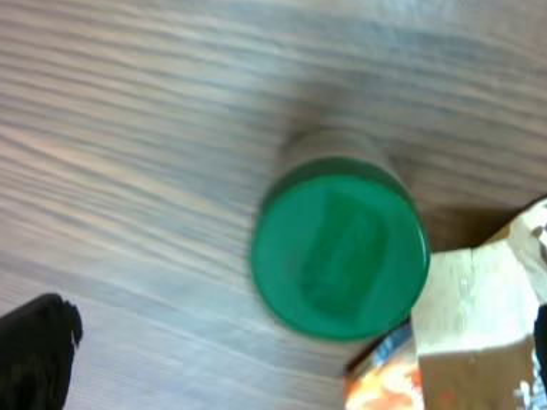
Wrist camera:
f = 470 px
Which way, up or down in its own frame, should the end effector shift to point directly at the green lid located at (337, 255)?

down

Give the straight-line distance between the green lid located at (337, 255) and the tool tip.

roughly 6.9 cm

